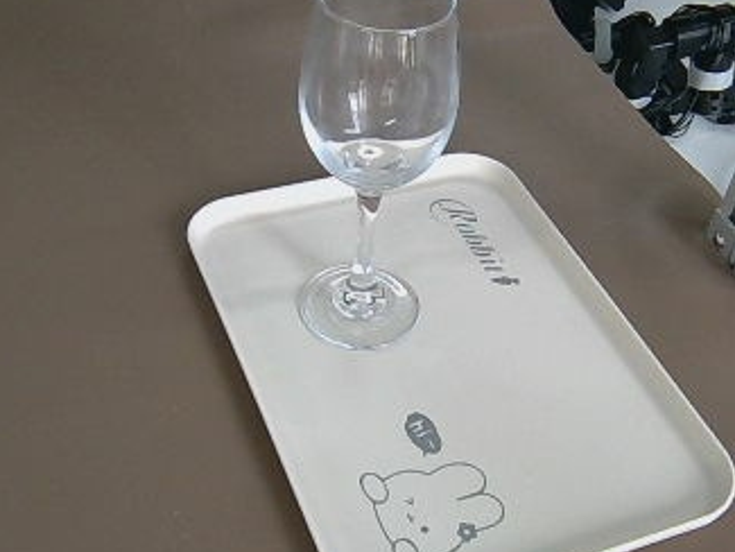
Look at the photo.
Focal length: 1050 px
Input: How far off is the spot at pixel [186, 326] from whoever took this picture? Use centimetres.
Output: Estimated at 59.3 centimetres.
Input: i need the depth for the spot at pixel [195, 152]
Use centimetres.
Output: That's 71.0 centimetres.
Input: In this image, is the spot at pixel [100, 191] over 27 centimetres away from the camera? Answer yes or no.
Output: Yes
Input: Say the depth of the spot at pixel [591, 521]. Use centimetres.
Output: The camera is 51.4 centimetres from the spot at pixel [591, 521].
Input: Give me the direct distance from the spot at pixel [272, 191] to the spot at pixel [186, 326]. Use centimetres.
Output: Roughly 11.9 centimetres.
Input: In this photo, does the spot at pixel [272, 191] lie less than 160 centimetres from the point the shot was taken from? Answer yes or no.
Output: Yes
